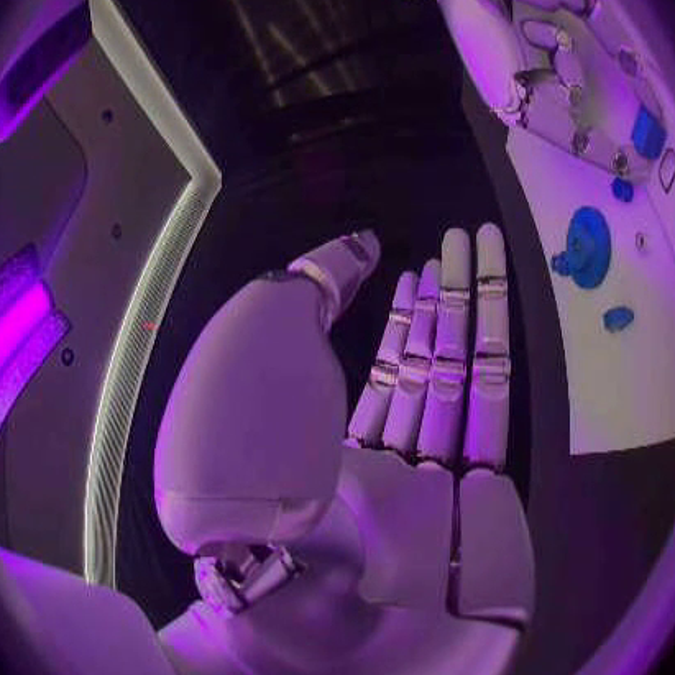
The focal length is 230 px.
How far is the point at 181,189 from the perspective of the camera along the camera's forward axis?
108.3 centimetres

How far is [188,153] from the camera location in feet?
3.409

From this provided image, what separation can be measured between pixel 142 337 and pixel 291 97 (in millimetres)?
1476

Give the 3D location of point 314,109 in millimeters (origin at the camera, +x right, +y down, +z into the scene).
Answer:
(-148, -1179, 1119)

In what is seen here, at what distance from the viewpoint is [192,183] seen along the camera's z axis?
3.791 ft

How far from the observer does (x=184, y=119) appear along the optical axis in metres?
0.896

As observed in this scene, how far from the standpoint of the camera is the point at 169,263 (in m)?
1.044

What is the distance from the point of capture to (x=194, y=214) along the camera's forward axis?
1.179 metres

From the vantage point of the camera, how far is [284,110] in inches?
45.06

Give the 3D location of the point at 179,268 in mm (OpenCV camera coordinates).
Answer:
(-954, -319, 1103)

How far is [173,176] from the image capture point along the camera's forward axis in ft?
3.326

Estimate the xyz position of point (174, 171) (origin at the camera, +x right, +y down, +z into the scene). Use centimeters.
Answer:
(-104.9, -83.3, 101.9)

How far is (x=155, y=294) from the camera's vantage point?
0.966 m
